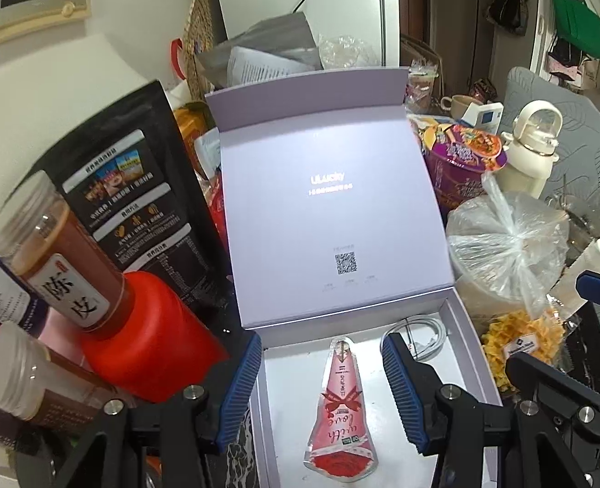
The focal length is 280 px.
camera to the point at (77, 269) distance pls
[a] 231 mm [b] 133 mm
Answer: b
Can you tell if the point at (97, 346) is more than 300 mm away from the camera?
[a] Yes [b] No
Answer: b
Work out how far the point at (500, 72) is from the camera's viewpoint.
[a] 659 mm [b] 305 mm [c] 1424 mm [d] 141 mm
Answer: c
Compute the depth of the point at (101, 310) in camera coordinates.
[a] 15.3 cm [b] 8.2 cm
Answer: a
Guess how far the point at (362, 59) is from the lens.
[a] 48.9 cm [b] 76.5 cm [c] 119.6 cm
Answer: a
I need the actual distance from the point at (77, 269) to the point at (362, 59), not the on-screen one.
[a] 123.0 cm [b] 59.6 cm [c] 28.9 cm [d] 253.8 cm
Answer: b
